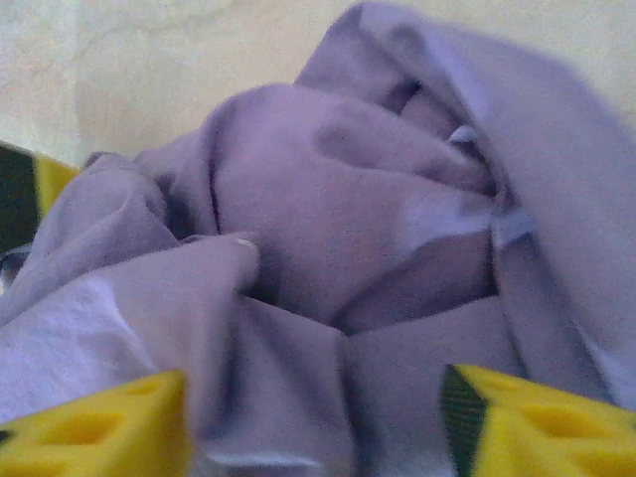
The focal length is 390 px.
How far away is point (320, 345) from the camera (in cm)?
9.3

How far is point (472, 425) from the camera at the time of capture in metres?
0.076

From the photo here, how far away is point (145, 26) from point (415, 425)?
28.8cm

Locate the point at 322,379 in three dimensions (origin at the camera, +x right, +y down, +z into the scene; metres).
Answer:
(0.002, 0.032, 0.090)

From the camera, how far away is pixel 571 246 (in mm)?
99

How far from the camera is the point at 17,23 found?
1.204 feet

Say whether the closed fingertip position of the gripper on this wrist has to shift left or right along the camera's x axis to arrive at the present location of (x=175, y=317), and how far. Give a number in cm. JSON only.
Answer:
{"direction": "left", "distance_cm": 3.2}

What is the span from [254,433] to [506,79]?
11.4cm

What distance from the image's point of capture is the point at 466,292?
117 millimetres

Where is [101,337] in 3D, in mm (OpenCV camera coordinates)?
(-49, 23, 90)

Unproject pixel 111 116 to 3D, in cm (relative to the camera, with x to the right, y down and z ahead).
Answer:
(-14.0, -8.5, 26.9)

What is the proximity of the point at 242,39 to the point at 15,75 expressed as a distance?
0.279 meters

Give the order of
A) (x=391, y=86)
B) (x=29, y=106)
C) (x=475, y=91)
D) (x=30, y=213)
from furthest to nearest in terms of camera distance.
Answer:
(x=29, y=106)
(x=30, y=213)
(x=391, y=86)
(x=475, y=91)

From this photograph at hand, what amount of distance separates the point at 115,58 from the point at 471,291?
0.937 ft

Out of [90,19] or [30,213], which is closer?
[30,213]

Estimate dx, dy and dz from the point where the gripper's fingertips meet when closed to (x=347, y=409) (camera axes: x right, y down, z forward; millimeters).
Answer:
(7, 7, 3)

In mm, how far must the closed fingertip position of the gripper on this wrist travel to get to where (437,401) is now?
31

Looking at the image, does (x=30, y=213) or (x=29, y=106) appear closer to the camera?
(x=30, y=213)

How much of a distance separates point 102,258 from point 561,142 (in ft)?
0.433

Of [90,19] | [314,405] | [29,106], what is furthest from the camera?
[29,106]

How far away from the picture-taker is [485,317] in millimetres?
111

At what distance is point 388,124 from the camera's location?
128 millimetres

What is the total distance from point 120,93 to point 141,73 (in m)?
0.024

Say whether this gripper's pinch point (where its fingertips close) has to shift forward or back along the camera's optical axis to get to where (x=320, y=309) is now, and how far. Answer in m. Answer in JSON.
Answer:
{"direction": "forward", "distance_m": 0.023}

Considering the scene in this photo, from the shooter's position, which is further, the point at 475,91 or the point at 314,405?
the point at 475,91

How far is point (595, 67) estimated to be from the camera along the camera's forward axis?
0.128 m

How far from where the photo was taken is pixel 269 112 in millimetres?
143
